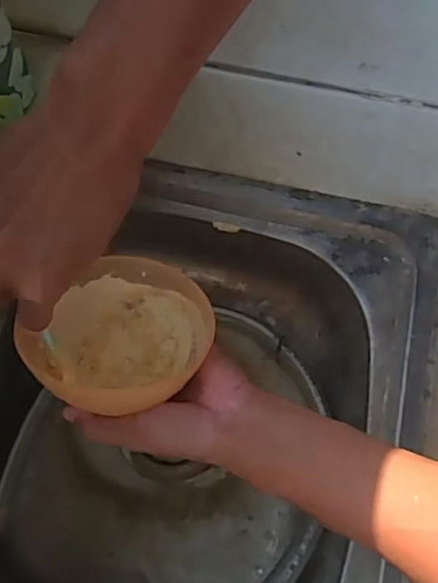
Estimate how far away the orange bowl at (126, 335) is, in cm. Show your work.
Opposite edges: (51, 392), (195, 283)
Real span: about 13.2 cm
Span in pixels = sqrt((195 - 51)^2 + (392 - 283)^2) = 181 px
Focal length: about 600 px
Distance from the camera = focal length * real span / span in pixels = 600 * 13.2 / 181 = 43.8 cm
